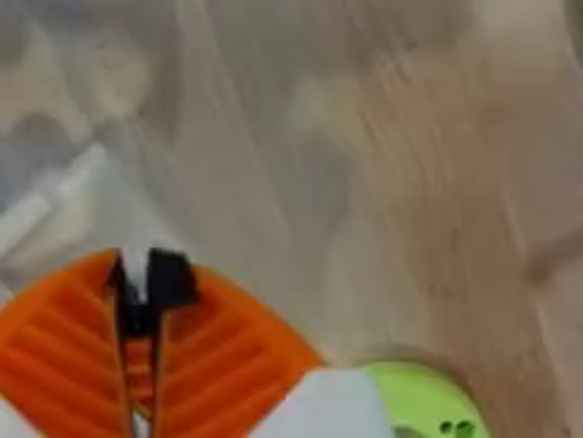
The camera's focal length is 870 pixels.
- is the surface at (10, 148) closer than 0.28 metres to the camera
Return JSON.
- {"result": false}
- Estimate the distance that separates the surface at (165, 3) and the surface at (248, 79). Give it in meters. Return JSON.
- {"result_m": 0.050}
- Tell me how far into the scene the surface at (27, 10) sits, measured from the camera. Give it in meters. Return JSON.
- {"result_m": 0.373}
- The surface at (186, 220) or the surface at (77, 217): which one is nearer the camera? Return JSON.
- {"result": "surface at (77, 217)"}
